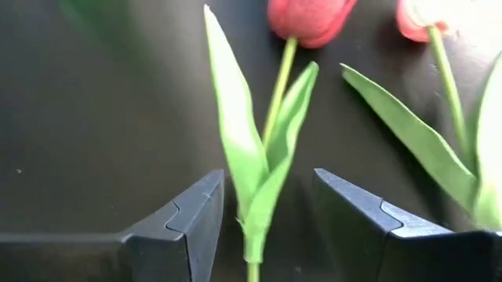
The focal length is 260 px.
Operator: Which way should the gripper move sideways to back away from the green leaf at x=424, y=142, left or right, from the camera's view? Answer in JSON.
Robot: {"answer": "left"}
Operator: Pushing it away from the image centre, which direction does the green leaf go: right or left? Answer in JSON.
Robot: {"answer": "right"}
